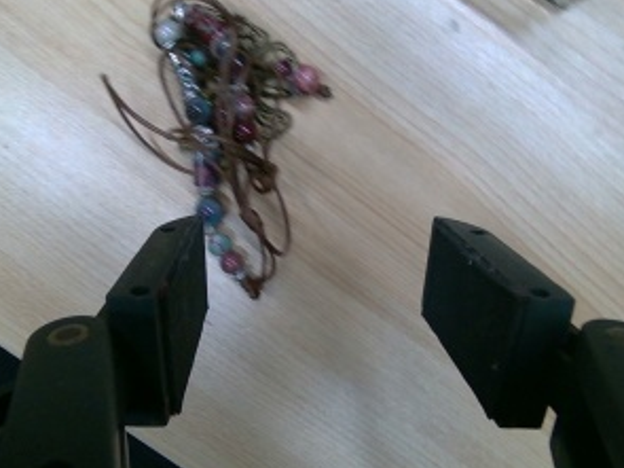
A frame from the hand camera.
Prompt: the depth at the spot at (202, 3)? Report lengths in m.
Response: Looking through the camera, the spot at (202, 3) is about 0.146 meters away.

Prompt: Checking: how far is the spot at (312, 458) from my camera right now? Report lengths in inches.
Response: In camera coordinates, the spot at (312, 458) has a depth of 6.7 inches.

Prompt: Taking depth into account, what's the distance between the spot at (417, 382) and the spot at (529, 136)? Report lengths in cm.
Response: The estimated distance from the spot at (529, 136) to the spot at (417, 382) is 9.2 centimeters.

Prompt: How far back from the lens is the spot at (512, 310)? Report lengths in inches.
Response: From the viewpoint of this photo, the spot at (512, 310) is 2.9 inches away.

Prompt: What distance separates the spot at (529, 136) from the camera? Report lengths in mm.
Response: Relative to the camera, the spot at (529, 136) sits at a depth of 155 millimeters.

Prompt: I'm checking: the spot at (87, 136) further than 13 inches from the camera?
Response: no

